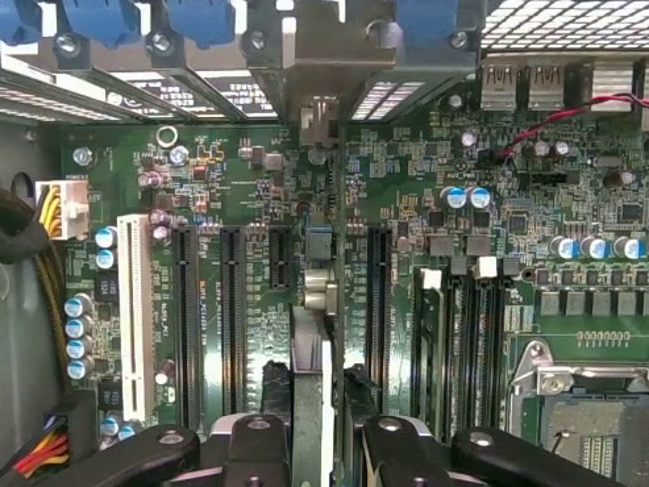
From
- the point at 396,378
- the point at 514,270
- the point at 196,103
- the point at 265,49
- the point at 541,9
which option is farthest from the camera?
the point at 396,378

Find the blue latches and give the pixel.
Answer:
[191, 5]

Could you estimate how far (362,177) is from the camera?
217 millimetres

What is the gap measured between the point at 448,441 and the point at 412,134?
132 mm

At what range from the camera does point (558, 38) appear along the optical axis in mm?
161

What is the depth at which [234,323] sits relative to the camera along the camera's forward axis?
0.222 m

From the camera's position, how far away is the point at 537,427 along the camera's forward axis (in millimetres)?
230

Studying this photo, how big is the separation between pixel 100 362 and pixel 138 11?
170mm

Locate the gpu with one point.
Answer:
(315, 334)

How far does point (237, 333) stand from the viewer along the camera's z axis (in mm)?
223

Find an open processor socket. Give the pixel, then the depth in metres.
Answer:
(600, 415), 0.229 metres

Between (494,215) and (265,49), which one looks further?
(494,215)

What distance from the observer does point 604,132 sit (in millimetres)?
215

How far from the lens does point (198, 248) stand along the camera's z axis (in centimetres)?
21.7

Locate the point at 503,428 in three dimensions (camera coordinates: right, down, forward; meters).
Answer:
(0.076, 0.079, 0.230)

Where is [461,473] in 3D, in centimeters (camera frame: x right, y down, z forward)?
(2.5, 4.2, 9.8)

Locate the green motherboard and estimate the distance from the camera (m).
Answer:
(528,204), 0.219 m

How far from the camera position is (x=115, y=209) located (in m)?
0.215

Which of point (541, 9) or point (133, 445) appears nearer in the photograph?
point (133, 445)

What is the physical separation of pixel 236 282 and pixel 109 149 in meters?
0.078

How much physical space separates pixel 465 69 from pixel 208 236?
0.140m
